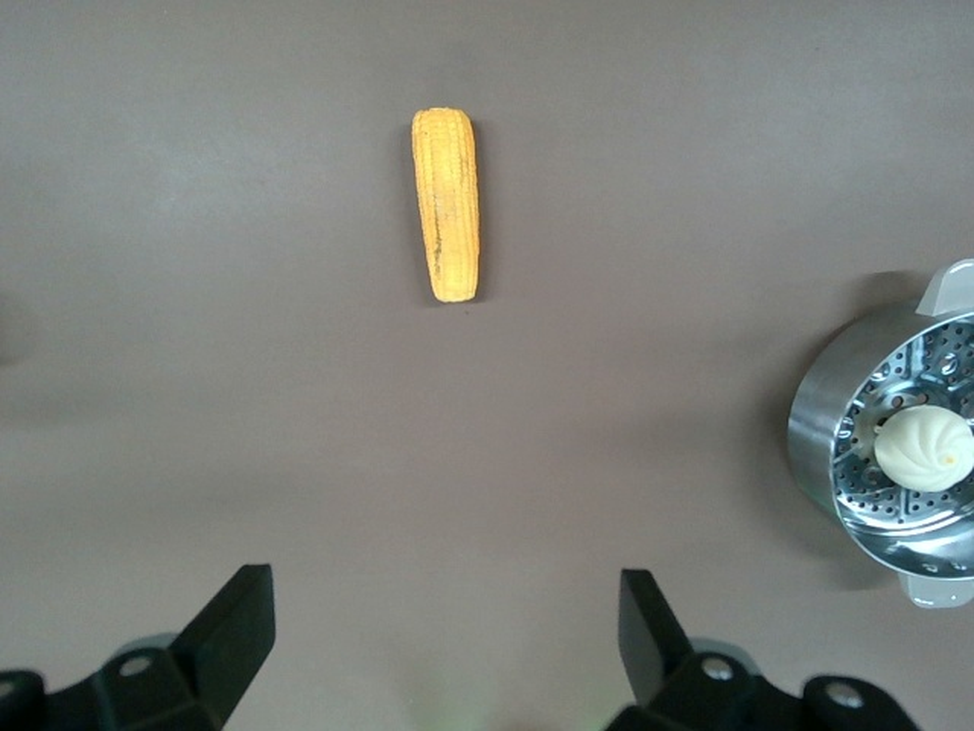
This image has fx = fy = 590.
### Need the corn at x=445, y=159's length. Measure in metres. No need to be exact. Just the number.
0.15

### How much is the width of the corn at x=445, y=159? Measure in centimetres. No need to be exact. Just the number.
5

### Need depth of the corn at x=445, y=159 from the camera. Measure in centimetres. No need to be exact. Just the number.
46

